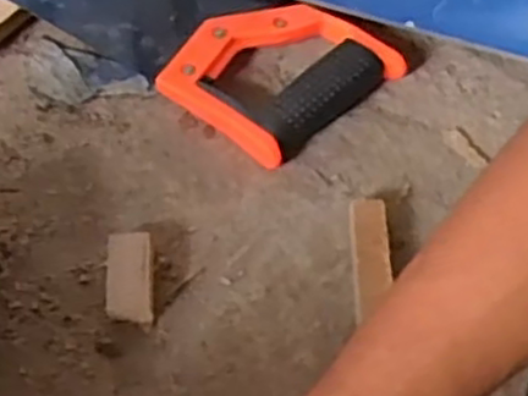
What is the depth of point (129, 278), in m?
0.497
